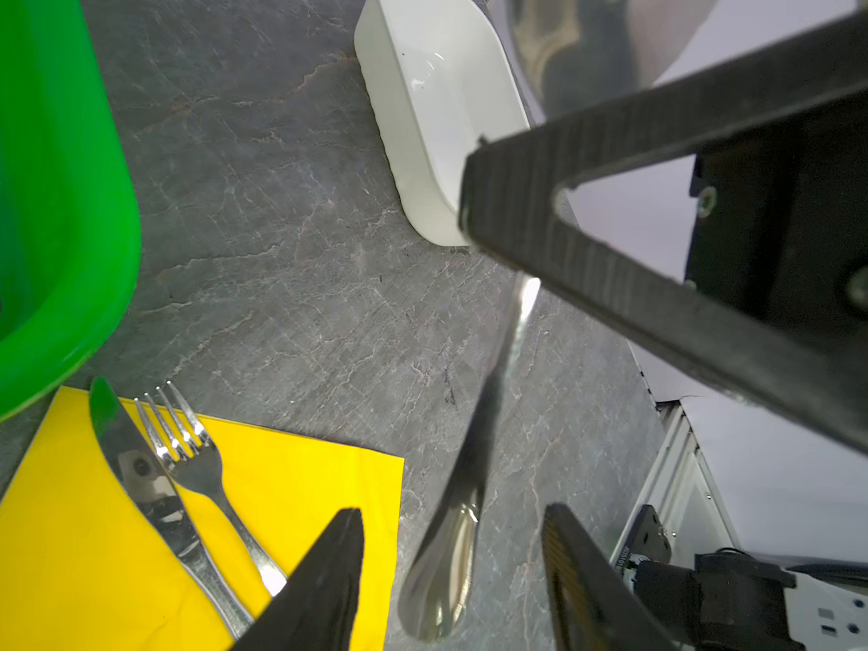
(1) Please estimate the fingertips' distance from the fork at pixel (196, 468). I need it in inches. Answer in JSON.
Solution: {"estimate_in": 6.7}
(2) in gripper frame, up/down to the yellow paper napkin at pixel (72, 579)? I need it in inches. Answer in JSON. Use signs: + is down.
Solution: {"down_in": 3.2}
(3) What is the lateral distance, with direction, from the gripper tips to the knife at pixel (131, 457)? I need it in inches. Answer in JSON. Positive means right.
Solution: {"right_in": -6.1}
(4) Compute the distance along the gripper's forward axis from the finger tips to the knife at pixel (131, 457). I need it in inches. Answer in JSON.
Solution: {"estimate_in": 3.0}
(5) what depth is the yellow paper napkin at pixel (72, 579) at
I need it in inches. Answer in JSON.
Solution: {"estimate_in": 6.4}
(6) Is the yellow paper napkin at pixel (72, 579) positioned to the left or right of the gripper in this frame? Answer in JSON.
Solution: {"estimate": "left"}
